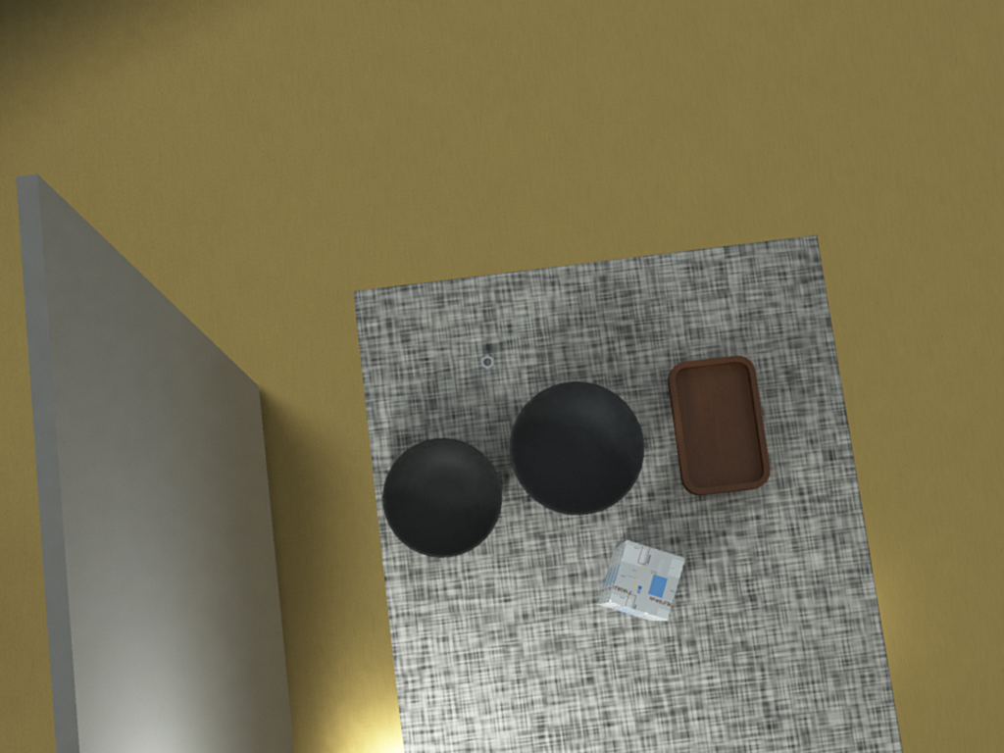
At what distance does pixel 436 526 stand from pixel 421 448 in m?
0.101

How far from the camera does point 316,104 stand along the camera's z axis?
2.596 metres

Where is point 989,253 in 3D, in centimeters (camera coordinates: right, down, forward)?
(86.6, -21.8, 254.9)

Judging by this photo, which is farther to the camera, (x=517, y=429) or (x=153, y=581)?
(x=517, y=429)

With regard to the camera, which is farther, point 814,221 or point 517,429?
point 814,221

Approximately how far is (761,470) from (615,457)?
0.187m

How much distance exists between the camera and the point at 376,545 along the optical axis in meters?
2.463

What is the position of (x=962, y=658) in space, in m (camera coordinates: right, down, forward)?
(0.779, 0.477, 2.430)

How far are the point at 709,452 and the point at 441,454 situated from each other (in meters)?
0.341

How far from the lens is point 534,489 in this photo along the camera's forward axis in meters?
1.794

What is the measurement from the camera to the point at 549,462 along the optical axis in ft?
5.990

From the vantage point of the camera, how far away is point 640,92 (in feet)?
8.528

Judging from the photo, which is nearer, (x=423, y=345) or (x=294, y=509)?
(x=423, y=345)

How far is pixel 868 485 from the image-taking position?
2.480 metres

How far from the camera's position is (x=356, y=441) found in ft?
8.180

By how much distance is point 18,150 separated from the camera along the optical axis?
2.582m

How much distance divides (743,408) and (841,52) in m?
1.044
